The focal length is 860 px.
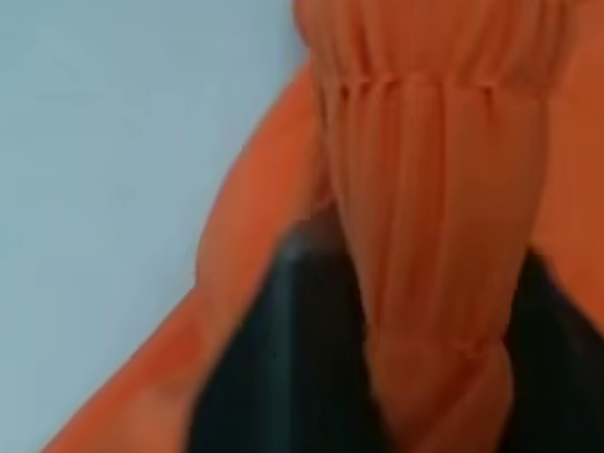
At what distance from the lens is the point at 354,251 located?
6.4 cm

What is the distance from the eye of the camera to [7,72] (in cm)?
29.3

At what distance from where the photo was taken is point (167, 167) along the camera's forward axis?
0.269 m

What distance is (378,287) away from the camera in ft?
0.203

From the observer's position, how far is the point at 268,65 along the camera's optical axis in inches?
10.63

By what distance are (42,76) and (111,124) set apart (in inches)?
1.33

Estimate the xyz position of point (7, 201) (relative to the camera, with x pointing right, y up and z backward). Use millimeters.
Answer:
(-97, 8, -279)

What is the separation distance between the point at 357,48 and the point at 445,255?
1.6cm

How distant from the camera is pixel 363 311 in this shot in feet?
0.213

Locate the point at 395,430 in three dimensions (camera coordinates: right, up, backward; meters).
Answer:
(0.007, -0.014, -0.061)

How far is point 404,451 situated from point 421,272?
0.013 m

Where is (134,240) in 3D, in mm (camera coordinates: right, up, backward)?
(-52, -4, -264)

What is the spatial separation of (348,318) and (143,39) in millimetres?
236

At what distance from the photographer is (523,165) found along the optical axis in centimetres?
6.1

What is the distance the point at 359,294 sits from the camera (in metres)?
0.067

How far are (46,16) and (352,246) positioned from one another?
0.260 metres

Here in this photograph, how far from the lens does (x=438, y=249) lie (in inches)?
2.37
